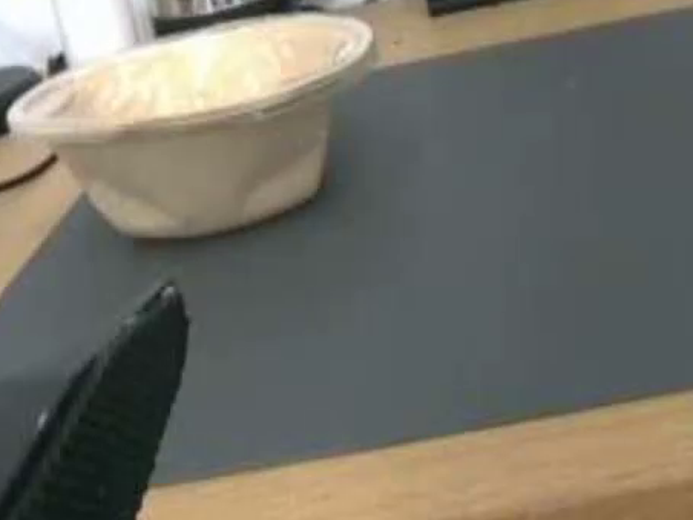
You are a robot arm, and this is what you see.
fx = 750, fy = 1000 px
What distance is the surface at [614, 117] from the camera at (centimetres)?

43.1cm

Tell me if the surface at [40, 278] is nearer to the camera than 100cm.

Yes

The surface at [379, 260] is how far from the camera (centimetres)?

35.9cm

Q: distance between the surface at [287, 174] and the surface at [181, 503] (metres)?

0.177m

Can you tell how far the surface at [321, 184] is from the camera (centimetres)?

44.7cm

